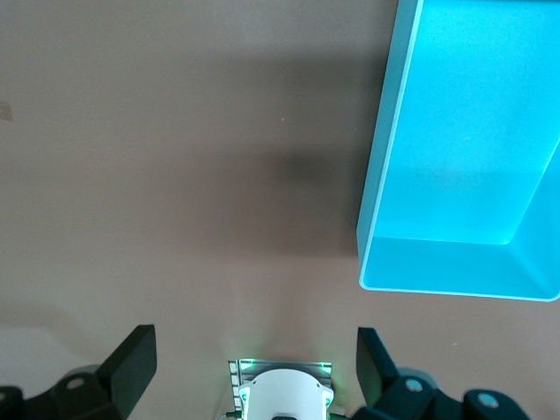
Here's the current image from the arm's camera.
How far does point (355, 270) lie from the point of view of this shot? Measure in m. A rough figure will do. 0.53 m
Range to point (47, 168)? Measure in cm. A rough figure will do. 46 cm
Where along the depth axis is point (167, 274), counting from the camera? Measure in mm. 550 mm
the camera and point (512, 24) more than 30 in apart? Nope
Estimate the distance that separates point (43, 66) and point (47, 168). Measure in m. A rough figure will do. 0.14 m
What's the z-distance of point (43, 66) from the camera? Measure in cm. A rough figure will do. 40 cm
